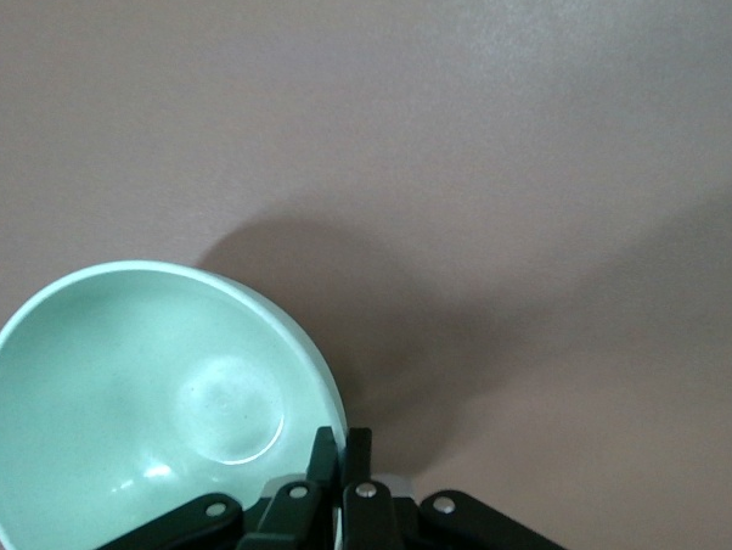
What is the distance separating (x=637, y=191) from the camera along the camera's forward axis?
0.580 ft

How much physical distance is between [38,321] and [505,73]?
0.185m

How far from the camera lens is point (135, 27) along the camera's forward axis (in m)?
0.196

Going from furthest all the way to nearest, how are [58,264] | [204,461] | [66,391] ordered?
[58,264]
[204,461]
[66,391]

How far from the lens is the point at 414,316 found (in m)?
0.201

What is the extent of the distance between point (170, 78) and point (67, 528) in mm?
177

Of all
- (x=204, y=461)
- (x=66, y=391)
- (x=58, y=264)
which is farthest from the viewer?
(x=58, y=264)

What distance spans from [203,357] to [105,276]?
0.191 ft

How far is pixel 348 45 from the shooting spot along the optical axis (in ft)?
0.603

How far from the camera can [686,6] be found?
163 mm

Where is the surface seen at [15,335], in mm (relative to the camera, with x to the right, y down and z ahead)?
(-111, 19, 150)

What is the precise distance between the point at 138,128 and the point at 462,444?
0.199m

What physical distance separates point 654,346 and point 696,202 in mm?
58

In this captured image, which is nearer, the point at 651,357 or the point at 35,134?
the point at 651,357

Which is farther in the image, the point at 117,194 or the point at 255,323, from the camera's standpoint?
the point at 117,194

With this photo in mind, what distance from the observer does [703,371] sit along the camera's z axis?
0.607ft

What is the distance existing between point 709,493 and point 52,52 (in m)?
0.337

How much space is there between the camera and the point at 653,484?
0.646ft

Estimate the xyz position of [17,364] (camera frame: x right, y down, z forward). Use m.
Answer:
(-0.115, 0.030, 0.156)

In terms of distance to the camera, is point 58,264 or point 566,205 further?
point 58,264

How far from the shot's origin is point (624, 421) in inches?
7.64

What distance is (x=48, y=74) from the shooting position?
20.6 centimetres

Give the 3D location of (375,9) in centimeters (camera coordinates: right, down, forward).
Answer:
(0.4, -10.2, 18.0)
